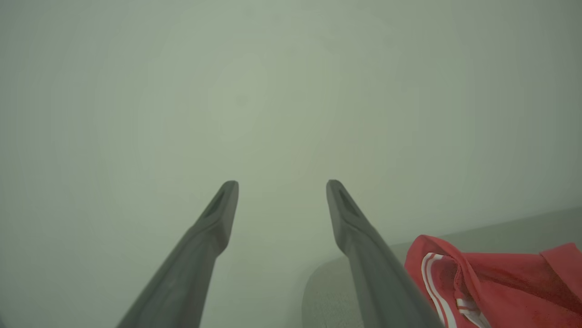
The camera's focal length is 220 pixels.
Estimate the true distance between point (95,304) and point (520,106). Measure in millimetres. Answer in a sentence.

Measured in 3D, the distance from point (95,304) to point (520,106) is 1241 millimetres.

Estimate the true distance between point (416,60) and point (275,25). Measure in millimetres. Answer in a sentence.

Measured in 3D, the distance from point (416,60) to point (275,25) is 329 millimetres.

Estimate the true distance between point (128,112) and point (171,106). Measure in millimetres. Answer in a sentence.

Measured in 3D, the distance from point (128,112) to point (171,106) is 97 millimetres.

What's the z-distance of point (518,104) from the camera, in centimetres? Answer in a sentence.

The distance between the lens and point (518,104) is 52.6 centimetres.

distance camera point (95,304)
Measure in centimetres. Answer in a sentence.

The depth of point (95,304) is 55.9 centimetres.

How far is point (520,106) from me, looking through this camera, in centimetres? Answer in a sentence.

Along the camera's viewing axis, point (520,106) is 52.7 centimetres out.

